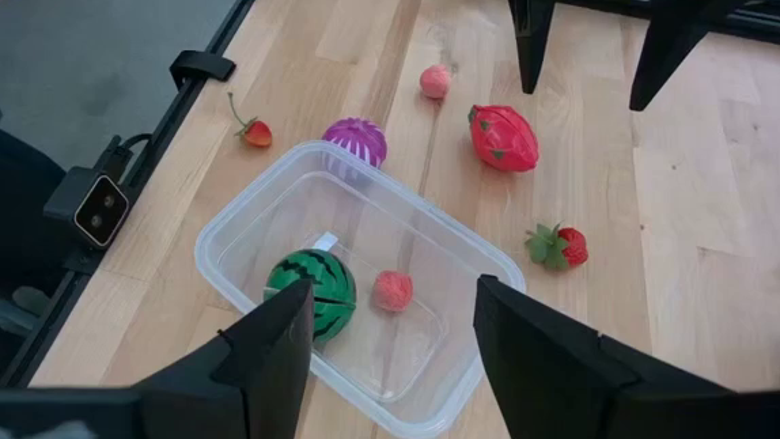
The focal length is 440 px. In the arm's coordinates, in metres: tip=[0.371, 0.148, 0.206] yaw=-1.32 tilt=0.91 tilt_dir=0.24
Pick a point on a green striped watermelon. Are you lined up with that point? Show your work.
Green striped watermelon: pixel (310, 264)
Spot straight below the gripper: (365, 393)
Offset right in the image ≈ -0.033 m
Offset up in the image ≈ 0.079 m
Image right, in the arm's axes = (cos(yaw), sin(yaw)) = (cos(-1.32), sin(-1.32)) = (0.248, -0.969)
Image up, in the arm's axes = (-sin(yaw), cos(yaw)) = (0.969, 0.248)
Move = offset right × image right + offset up × image up = -0.033 × (0.248, -0.969) + 0.079 × (0.969, 0.248) = (0.068, 0.052) m
Goal = tip + move = (0.371, 0.148) + (0.068, 0.052) = (0.439, 0.200) m
Length of the move = √(0.068² + 0.052²) = 0.086 m
Lined up (within 0.02 m)? 0.086 ≥ 0.02, so no
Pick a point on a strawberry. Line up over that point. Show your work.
Strawberry: pixel (557, 245)
Spot straight below the gripper: (365, 393)
Offset right in the image ≈ 0.151 m
Offset up in the image ≈ 0.118 m
Image right, in the arm's axes = (cos(yaw), sin(yaw)) = (cos(-1.32), sin(-1.32)) = (0.248, -0.969)
Image up, in the arm's axes = (-sin(yaw), cos(yaw)) = (0.969, 0.248)
Move = offset right × image right + offset up × image up = 0.151 × (0.248, -0.969) + 0.118 × (0.969, 0.248) = (0.152, -0.117) m
Goal = tip + move = (0.371, 0.148) + (0.152, -0.117) = (0.523, 0.031) m
Length of the move = √(0.152² + (-0.117)²) = 0.192 m
Lined up to begin with (within 0.02 m)? 0.192 ≥ 0.02, so no
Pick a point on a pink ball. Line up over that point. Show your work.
Pink ball: pixel (434, 76)
Spot straight below the gripper: (365, 393)
Offset right in the image ≈ 0.072 m
Offset up in the image ≈ 0.293 m
Image right, in the arm's axes = (cos(yaw), sin(yaw)) = (cos(-1.32), sin(-1.32)) = (0.248, -0.969)
Image up, in the arm's axes = (-sin(yaw), cos(yaw)) = (0.969, 0.248)
Move = offset right × image right + offset up × image up = 0.072 × (0.248, -0.969) + 0.293 × (0.969, 0.248) = (0.302, 0.003) m
Goal = tip + move = (0.371, 0.148) + (0.302, 0.003) = (0.673, 0.151) m
Length of the move = √(0.302² + 0.003²) = 0.302 m
Lined up to begin with (within 0.02 m)? 0.302 ≥ 0.02, so no
